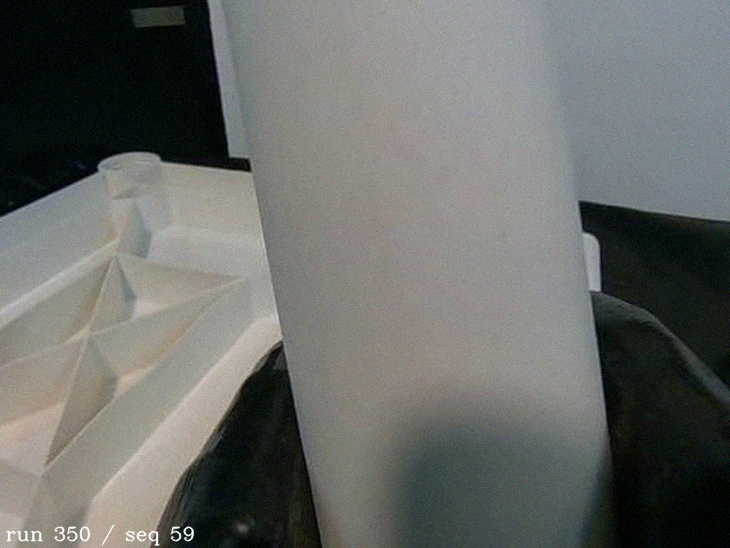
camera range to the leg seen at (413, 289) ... 6 cm
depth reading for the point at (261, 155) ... 6 cm
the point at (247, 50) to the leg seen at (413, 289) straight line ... 3 cm
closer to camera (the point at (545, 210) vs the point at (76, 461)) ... the point at (545, 210)
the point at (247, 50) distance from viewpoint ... 6 cm
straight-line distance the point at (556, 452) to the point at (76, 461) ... 26 cm
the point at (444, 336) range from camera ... 6 cm
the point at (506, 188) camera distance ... 6 cm
